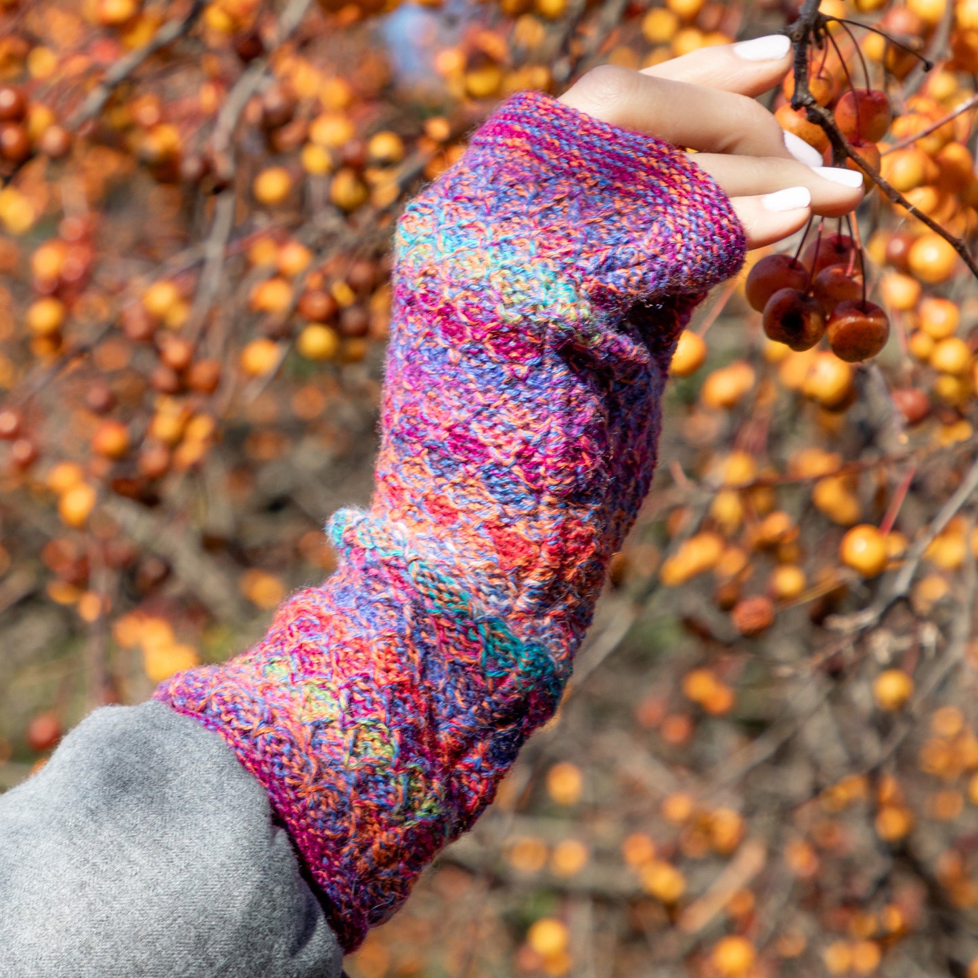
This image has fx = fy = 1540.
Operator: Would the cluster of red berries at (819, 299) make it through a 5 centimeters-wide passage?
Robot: Yes.
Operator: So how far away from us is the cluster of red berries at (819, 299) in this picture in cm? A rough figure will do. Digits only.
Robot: 40
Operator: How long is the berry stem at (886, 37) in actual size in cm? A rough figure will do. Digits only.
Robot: 3
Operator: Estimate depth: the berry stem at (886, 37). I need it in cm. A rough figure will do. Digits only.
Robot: 40
